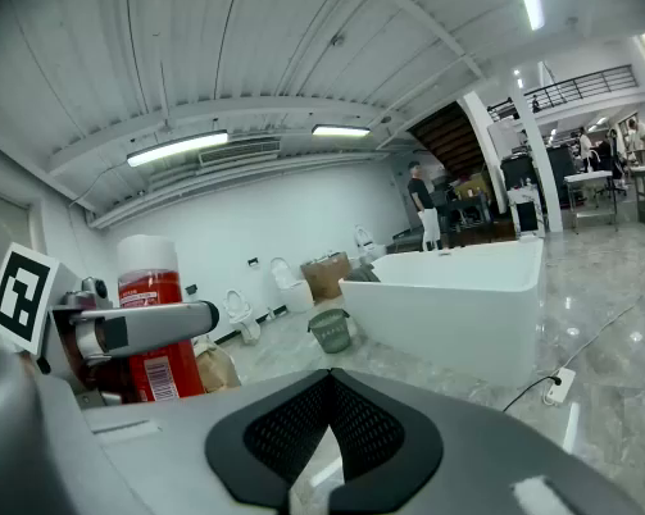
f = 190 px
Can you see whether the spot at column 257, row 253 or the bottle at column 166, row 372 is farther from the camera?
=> the spot at column 257, row 253
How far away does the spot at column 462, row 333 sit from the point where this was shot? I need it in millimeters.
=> Depth: 777 mm.
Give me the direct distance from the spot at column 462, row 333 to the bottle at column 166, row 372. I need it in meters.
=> Around 1.09 m.
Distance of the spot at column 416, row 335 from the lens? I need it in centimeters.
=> 107 cm.
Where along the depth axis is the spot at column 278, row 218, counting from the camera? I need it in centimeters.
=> 352 cm.
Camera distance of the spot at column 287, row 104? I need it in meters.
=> I'd estimate 2.09 m.
